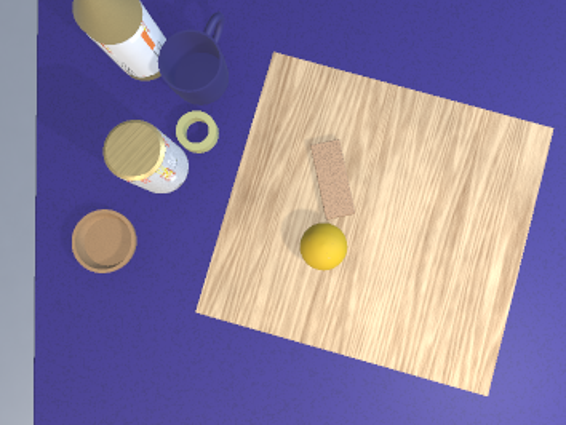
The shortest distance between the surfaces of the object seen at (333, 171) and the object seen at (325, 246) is 0.9cm.
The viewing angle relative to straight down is 6°.
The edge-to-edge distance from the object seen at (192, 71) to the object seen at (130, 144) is 5.4cm.
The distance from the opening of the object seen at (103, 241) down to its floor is 1.8cm.
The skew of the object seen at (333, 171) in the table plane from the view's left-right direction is 79°.
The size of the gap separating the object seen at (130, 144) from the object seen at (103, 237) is 4.1cm.
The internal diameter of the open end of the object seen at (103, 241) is 6.8cm.
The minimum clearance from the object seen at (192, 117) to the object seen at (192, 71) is 1.1cm.
